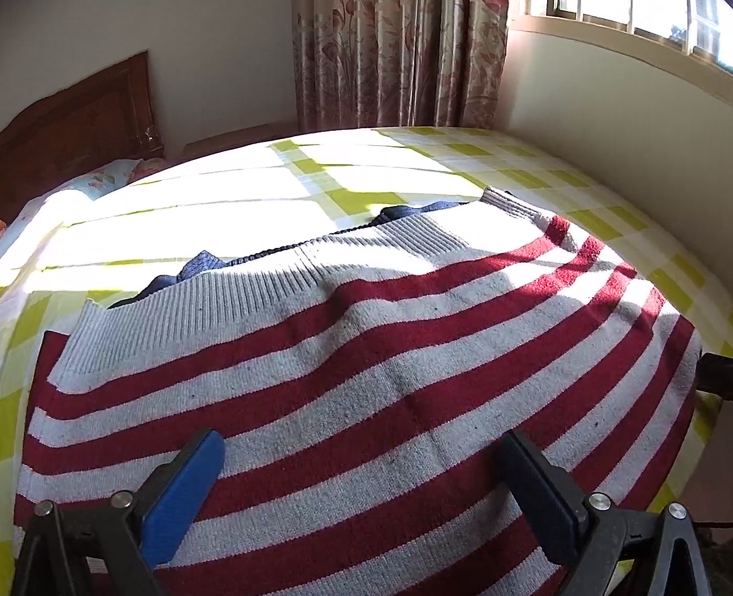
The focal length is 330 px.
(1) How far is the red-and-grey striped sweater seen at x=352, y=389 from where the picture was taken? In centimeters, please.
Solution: about 11.3 centimeters
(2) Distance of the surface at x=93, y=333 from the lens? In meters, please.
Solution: about 0.138 meters
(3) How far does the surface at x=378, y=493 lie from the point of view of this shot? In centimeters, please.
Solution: about 8.9 centimeters
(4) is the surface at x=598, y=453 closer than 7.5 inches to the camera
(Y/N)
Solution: Y
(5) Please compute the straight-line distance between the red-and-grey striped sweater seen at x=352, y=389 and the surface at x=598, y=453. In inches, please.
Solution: about 4.2 inches
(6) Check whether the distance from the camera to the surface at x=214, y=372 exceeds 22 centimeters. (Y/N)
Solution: N
